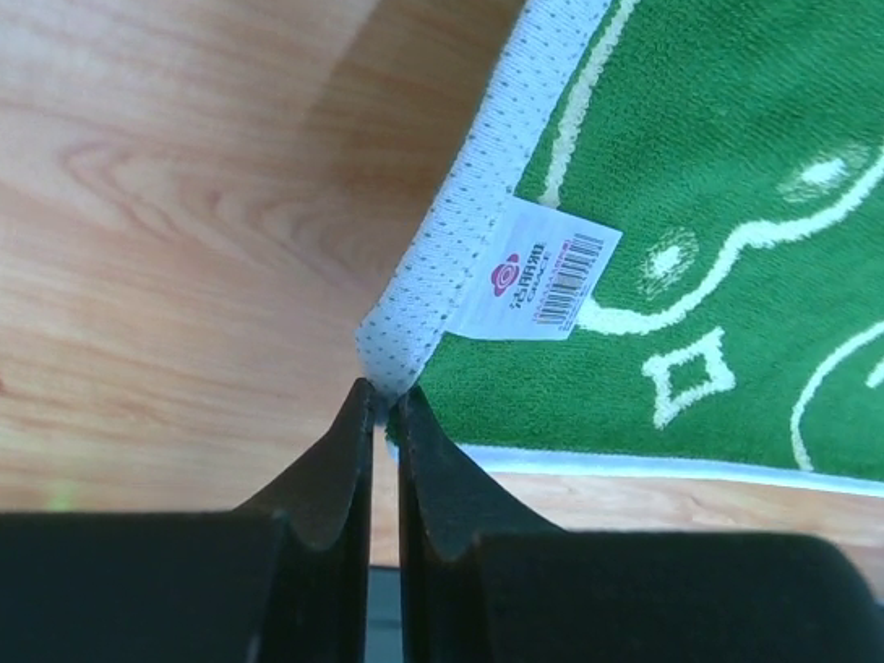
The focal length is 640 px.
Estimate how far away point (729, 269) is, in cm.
18.5
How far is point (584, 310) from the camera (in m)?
0.174
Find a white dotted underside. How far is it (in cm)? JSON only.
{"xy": [430, 279], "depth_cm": 12.0}
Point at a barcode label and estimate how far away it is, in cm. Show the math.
Location: (544, 273)
Edges: (505, 339), (567, 215)
Span in the image = √((567 − 505)² + (339 − 215)²) = 139 px
Real span ≈ 3.6 cm
Distance = focal length × real span ÷ span in the image = 640 × 3.6 ÷ 139 = 16.6 cm
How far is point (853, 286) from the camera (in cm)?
20.4
